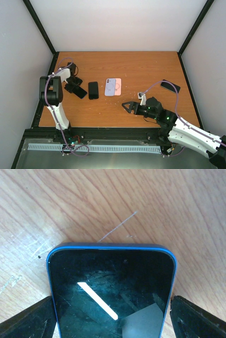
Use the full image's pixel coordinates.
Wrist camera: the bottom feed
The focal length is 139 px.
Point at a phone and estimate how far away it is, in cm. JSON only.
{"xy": [112, 285], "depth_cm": 7.9}
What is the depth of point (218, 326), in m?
0.056
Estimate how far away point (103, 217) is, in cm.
7.5
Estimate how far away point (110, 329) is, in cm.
9.2
